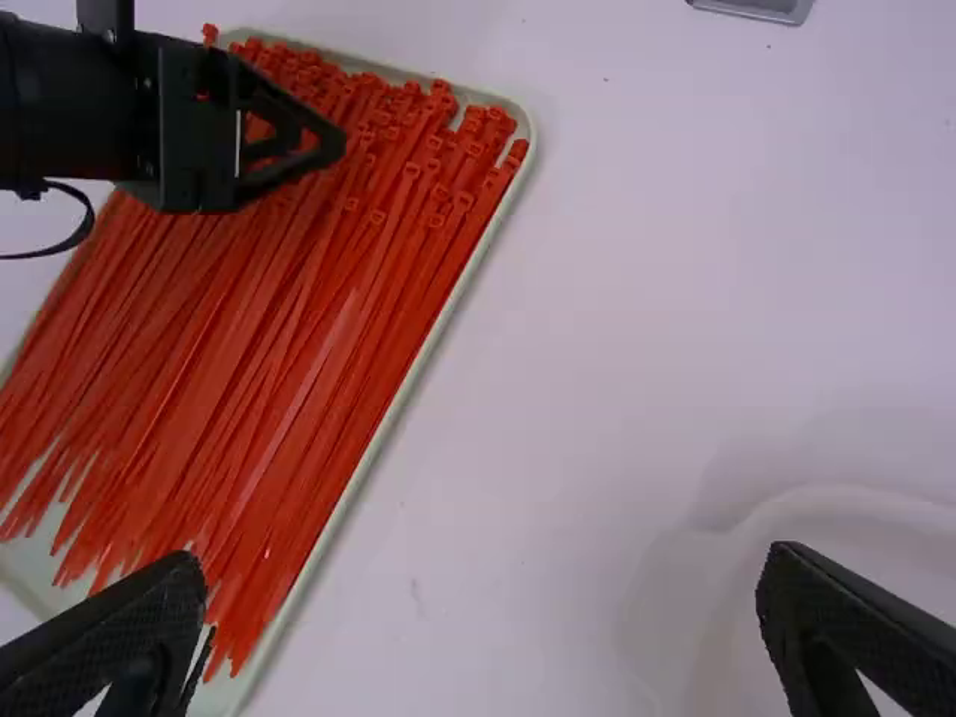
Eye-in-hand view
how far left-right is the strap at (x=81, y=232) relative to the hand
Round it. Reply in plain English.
27 cm to the left or so.
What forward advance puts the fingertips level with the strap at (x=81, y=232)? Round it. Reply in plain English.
Roughly 32 cm.
